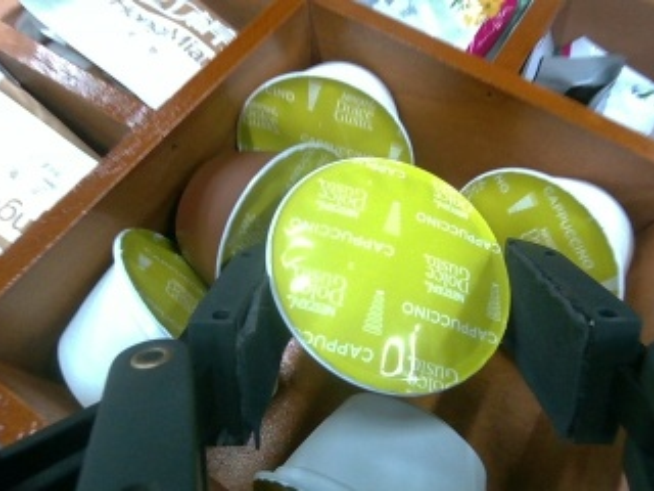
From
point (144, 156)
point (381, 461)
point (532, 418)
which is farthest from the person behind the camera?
point (532, 418)

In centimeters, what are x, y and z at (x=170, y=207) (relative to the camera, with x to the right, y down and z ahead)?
(-4.2, -1.0, 12.1)

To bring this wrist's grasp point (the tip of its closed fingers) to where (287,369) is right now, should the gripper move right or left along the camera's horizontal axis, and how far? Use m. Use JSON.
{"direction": "left", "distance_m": 0.027}

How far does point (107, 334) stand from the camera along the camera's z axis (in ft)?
0.303

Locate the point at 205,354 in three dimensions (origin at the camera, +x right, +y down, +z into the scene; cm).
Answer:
(-1.9, 1.7, 7.1)

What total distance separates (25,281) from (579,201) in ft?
0.401

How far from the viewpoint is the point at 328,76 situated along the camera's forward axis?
114 mm

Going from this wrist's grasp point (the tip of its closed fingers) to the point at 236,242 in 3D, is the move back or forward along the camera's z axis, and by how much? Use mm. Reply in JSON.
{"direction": "back", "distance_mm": 24}

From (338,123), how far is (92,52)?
7.0 centimetres

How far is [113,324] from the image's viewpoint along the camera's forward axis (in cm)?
9.2

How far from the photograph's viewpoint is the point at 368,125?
12.0 centimetres

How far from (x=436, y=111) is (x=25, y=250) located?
113mm

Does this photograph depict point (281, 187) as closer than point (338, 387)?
Yes

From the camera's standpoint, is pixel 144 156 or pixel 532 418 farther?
pixel 532 418

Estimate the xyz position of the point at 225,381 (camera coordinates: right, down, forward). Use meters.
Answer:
(-0.016, 0.022, 0.071)

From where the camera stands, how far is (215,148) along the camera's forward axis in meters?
0.127

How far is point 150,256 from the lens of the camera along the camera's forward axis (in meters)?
0.107

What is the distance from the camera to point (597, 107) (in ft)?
0.414

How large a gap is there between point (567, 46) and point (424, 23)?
0.057 metres

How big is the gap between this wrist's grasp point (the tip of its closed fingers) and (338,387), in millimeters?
39

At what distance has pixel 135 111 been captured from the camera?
0.112 meters

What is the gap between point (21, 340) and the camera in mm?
99

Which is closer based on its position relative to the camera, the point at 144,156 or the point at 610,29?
the point at 144,156

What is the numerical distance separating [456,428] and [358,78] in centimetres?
10.6

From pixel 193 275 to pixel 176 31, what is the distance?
7.6 centimetres

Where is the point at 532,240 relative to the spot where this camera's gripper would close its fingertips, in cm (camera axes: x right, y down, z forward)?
(3.6, -0.9, -0.3)

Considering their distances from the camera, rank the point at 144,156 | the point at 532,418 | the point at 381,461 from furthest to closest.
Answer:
the point at 532,418 → the point at 144,156 → the point at 381,461
